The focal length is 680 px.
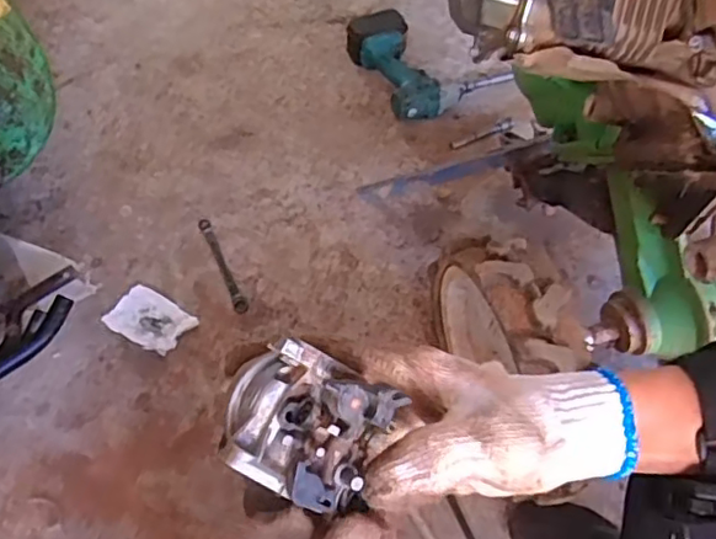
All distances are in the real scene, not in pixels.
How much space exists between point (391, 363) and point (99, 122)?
1214mm

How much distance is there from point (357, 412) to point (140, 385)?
801mm

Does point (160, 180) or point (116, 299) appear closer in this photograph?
point (116, 299)

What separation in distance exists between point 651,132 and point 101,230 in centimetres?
91.9

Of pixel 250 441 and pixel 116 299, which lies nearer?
pixel 250 441

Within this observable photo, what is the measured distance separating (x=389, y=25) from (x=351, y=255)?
0.560 metres

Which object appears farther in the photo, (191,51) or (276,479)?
(191,51)

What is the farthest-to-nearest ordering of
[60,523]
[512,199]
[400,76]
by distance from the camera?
[400,76]
[512,199]
[60,523]

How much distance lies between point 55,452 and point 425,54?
1.047m

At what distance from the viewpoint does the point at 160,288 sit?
3.660 ft

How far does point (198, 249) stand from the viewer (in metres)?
1.150

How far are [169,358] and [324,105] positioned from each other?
24.94 inches

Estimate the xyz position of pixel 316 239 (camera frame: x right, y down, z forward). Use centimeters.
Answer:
(-7.0, -5.1, 115.8)

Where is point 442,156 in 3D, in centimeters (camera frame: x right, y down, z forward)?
(16.0, -21.4, 129.9)

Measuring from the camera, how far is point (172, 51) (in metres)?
1.513

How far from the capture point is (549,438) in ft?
1.021

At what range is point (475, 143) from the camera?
1266 millimetres

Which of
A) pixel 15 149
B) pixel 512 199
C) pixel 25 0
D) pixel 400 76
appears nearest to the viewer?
pixel 15 149

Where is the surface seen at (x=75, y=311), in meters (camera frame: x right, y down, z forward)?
(-0.442, 0.066, 1.074)

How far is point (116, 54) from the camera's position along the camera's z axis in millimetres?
1499

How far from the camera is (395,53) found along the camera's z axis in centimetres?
140.6

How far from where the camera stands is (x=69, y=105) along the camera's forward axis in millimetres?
1396

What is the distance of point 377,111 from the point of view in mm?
1358
